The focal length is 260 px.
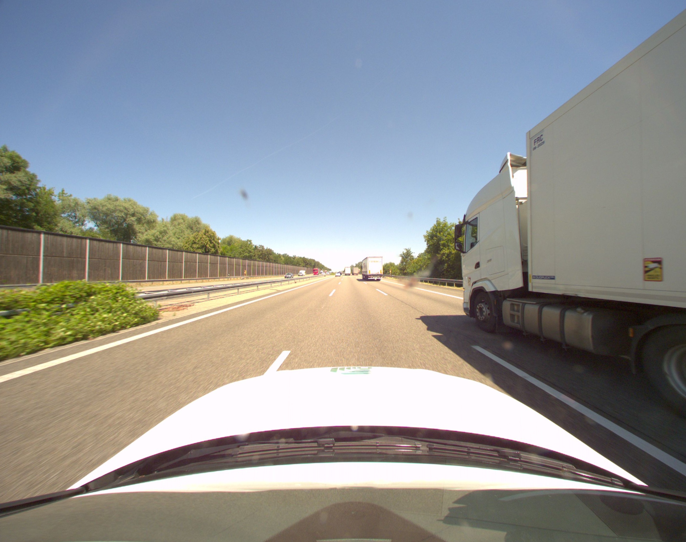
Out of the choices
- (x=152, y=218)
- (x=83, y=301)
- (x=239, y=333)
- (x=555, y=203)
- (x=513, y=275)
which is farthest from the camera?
(x=152, y=218)

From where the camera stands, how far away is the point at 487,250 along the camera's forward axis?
6183 millimetres

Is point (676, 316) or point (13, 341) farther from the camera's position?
point (13, 341)

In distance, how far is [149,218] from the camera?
65.3 metres

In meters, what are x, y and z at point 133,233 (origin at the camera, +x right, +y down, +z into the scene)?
(-52.26, -8.73, 62.67)

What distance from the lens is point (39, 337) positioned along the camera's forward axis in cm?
532

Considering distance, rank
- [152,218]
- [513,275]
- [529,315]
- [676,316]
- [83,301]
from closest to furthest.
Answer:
1. [676,316]
2. [529,315]
3. [513,275]
4. [83,301]
5. [152,218]

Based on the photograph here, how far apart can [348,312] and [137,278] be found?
37.0m

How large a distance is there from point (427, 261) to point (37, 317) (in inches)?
1759

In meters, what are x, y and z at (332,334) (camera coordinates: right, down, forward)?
(-0.36, 1.54, 6.12)

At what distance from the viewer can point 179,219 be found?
238 feet

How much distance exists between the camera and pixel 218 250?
57.9 m

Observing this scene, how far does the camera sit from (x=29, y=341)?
5.09 metres

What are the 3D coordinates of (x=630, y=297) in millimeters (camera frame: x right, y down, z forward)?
(3276, 314, 2975)

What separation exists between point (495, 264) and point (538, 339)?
5.75 ft

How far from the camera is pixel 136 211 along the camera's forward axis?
6266cm

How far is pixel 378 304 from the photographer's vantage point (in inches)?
464

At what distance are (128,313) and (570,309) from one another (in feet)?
34.6

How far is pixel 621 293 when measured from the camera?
10.1ft

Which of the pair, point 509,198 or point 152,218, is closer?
point 509,198

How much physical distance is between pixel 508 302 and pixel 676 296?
2.89 meters

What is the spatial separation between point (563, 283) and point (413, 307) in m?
6.92

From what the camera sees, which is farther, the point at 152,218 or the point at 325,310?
the point at 152,218
